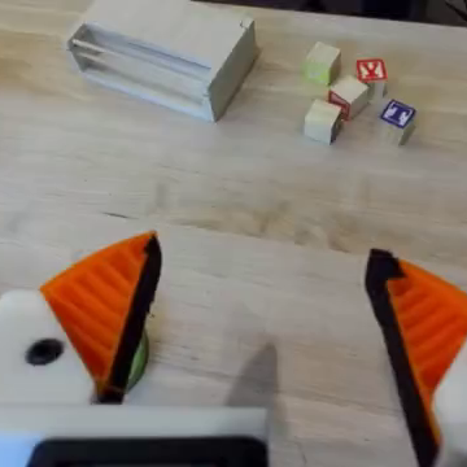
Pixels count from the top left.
Can I get the width of the pale wooden block at [323, 117], in cm? Number only.
Answer: 3.7
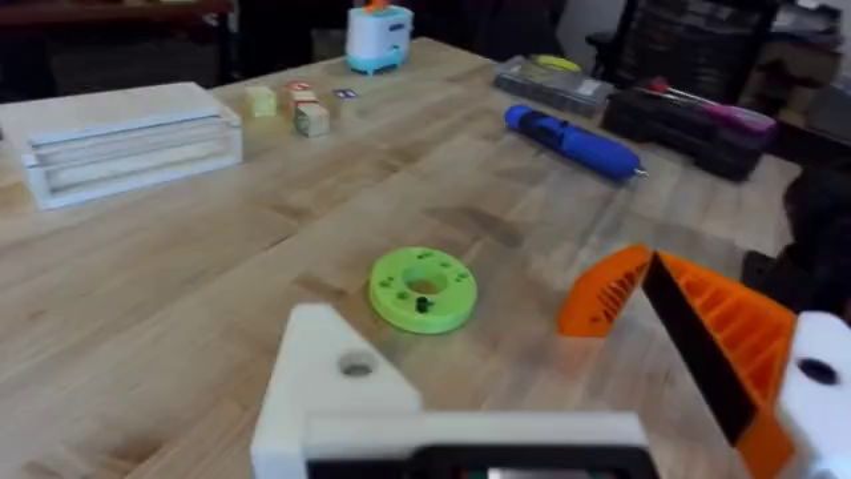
Can I get the width of the blue screwdriver at [589, 148], in cm? Number only.
Answer: 4.2
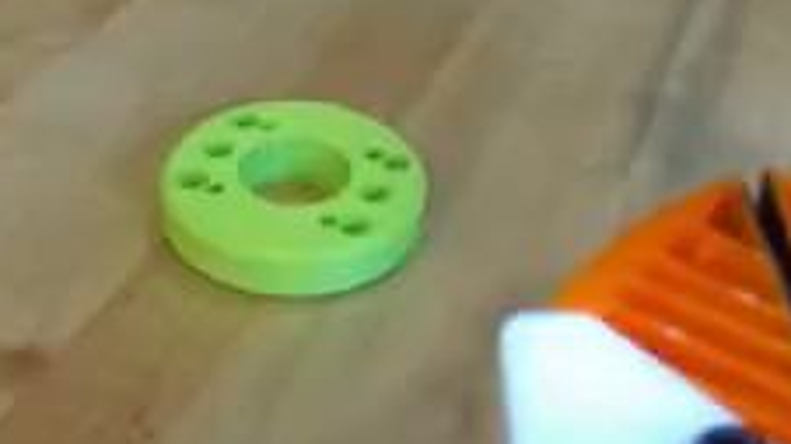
Can I get the width of the green disc at [295, 187], in cm? Number only.
Answer: 8.6
